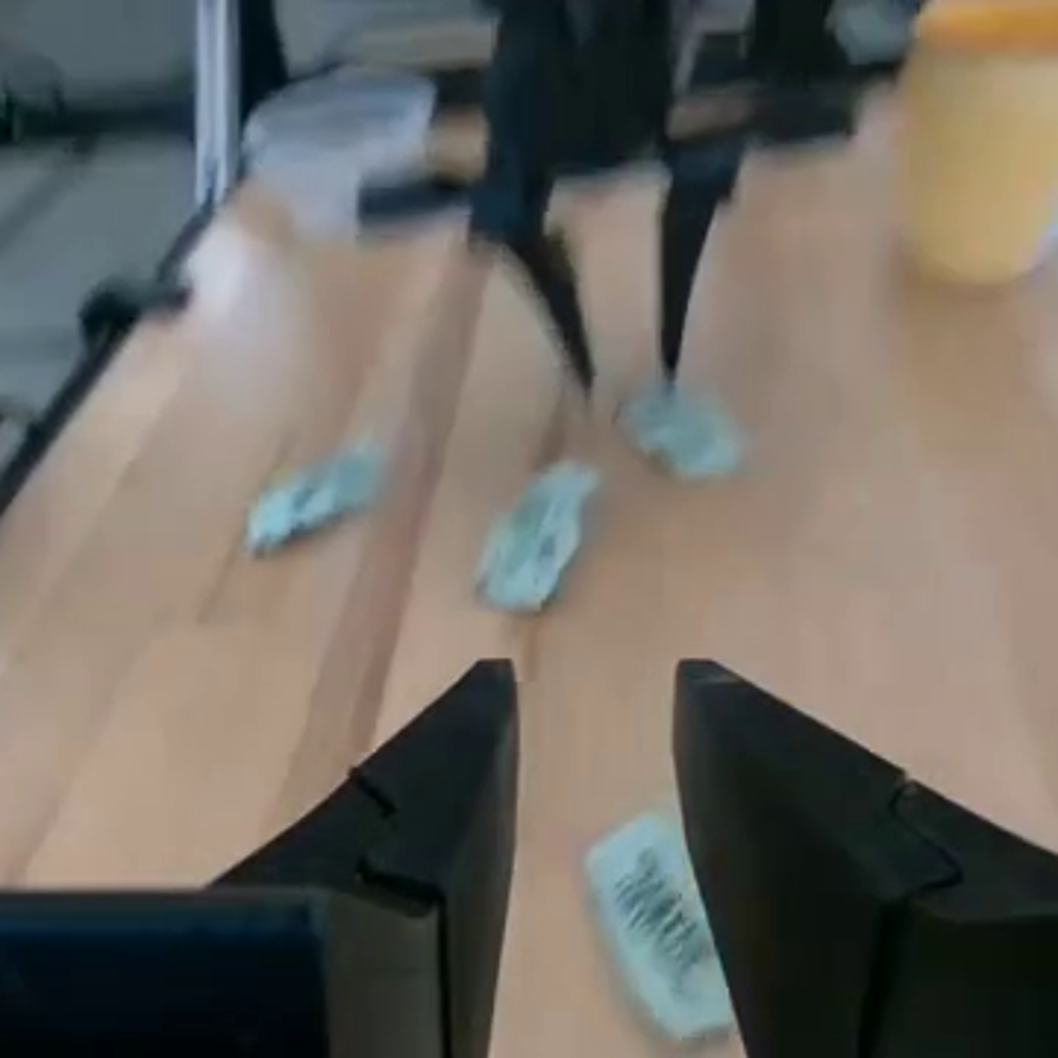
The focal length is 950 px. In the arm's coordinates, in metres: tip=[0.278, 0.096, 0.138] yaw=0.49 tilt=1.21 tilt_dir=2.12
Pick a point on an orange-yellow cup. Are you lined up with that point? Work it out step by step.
Orange-yellow cup: at (1027, 83)
Going straight down, the gripper lands: below the picture
Error right in the picture ≈ 0.181 m
Error up in the picture ≈ 0.310 m
Picture right, in the arm's axes = (cos(yaw), sin(yaw)) = (cos(0.49), sin(0.49)) = (0.882, 0.471)
Picture up, in the arm's axes = (-sin(yaw), cos(yaw)) = (-0.471, 0.882)
Move = error right × picture right + error up × picture up = 0.181 × (0.882, 0.471) + 0.310 × (-0.471, 0.882) = (0.014, 0.359) m
New position = tip + move = (0.278, 0.096) + (0.014, 0.359) = (0.292, 0.455) m
Length of the move = √(0.014² + 0.359²) = 0.359 m
Lined up (within 0.02 m)? 0.359 ≥ 0.02, so no
